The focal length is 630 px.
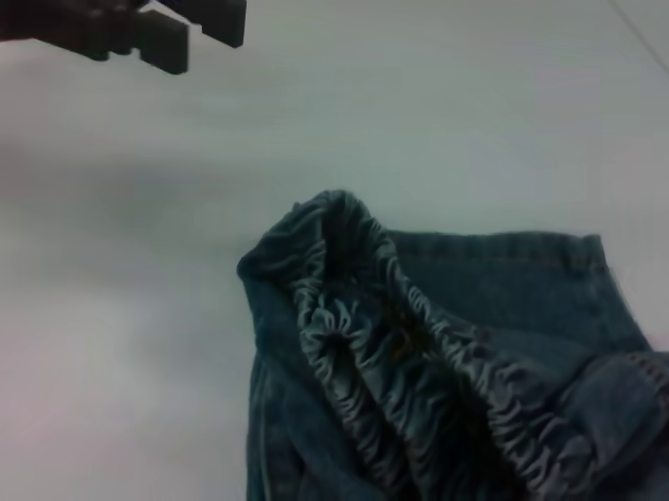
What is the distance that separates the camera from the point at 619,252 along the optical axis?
1.183ft

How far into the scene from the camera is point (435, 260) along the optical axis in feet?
1.101

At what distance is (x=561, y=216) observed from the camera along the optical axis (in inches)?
14.75

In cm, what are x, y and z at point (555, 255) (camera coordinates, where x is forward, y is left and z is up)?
(34.8, -11.7, -0.2)

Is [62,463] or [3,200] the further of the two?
[3,200]

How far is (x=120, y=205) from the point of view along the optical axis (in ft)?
1.185

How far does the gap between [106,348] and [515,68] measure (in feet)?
1.140

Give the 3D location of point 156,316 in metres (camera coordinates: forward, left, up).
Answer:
(0.316, 0.092, -0.032)

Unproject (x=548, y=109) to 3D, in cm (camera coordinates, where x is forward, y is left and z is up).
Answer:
(44.5, -14.4, 10.0)

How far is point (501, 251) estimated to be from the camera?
346 millimetres

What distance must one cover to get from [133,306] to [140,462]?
3.19 inches

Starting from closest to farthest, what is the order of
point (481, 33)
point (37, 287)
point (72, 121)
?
point (37, 287) < point (72, 121) < point (481, 33)

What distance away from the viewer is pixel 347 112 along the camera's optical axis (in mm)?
427

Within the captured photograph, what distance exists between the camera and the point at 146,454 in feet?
0.896

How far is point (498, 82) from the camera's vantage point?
460mm

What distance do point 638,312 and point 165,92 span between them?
12.63 inches

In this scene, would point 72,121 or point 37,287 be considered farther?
point 72,121

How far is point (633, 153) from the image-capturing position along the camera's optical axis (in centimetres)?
41.8

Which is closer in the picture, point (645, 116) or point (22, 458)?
point (22, 458)

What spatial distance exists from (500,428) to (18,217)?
0.275 metres

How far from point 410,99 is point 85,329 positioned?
0.260 m

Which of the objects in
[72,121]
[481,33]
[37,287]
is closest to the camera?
[37,287]

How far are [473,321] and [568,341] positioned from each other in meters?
0.046
